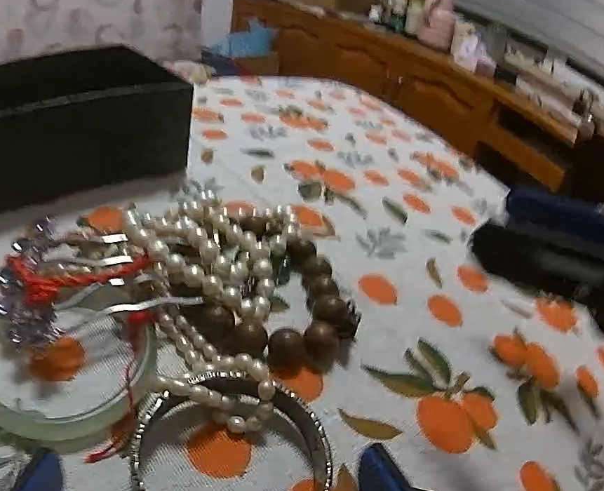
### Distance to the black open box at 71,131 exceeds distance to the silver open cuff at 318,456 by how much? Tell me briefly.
Roughly 6.2 centimetres farther from the camera.

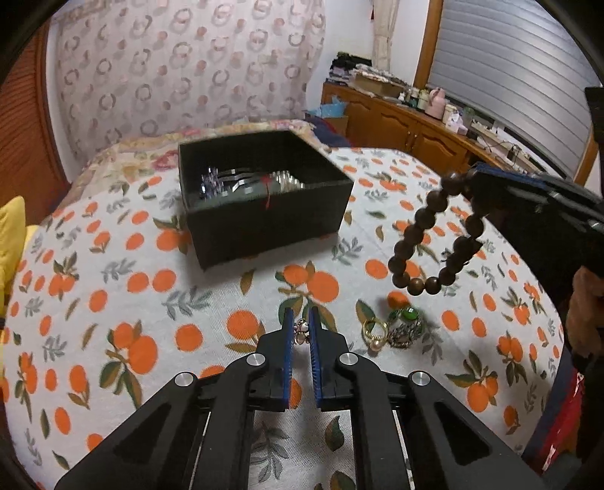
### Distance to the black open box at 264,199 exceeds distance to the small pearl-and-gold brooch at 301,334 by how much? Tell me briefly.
Roughly 2.2 centimetres farther from the camera.

